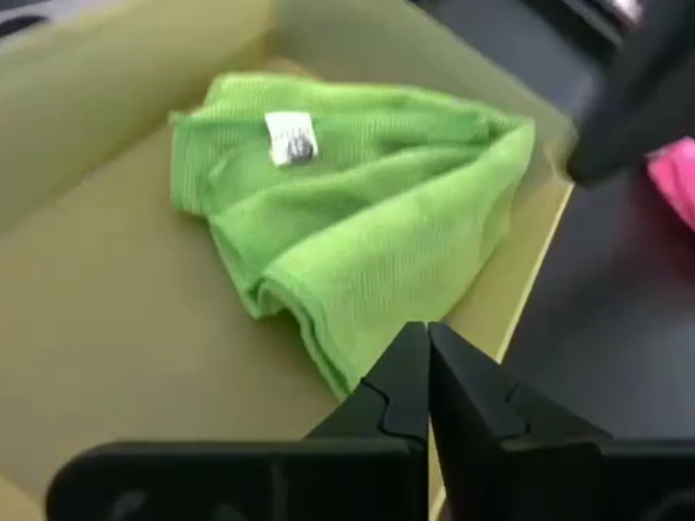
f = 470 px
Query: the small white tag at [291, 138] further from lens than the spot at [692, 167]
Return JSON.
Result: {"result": false}
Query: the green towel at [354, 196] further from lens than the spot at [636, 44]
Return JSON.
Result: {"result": true}
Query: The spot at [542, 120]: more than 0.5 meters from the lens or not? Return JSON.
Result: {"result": false}
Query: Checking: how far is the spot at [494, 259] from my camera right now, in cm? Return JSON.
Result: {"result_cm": 22.3}
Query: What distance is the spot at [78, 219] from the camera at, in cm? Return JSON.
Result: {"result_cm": 21.7}
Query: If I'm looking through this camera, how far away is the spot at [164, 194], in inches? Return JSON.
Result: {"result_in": 9.3}
